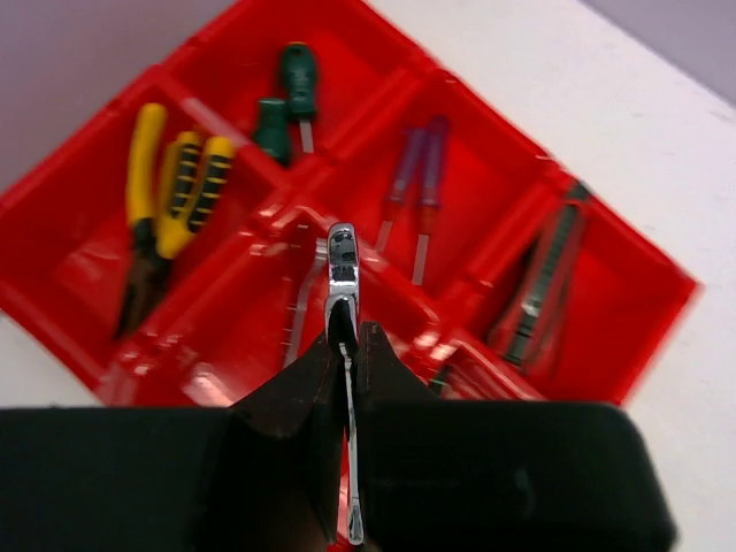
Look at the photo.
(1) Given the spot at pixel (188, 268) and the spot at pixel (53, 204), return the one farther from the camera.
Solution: The spot at pixel (188, 268).
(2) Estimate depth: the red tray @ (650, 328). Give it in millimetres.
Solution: 291 millimetres.
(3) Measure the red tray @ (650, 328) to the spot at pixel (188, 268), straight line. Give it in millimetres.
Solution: 317 millimetres.
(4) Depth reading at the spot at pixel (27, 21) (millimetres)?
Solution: 340 millimetres.
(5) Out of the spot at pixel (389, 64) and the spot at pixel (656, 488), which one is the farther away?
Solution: The spot at pixel (389, 64).
